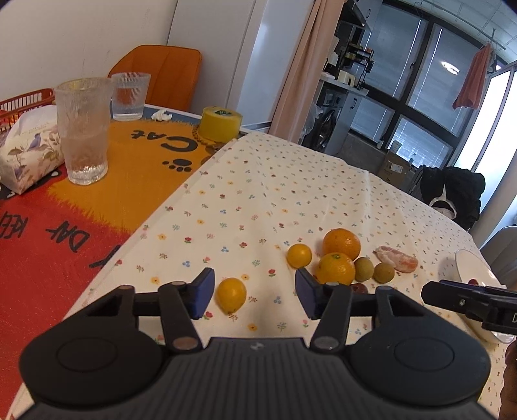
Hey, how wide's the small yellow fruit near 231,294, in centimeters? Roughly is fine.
3 cm.

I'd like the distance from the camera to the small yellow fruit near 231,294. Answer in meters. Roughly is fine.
0.18 m.

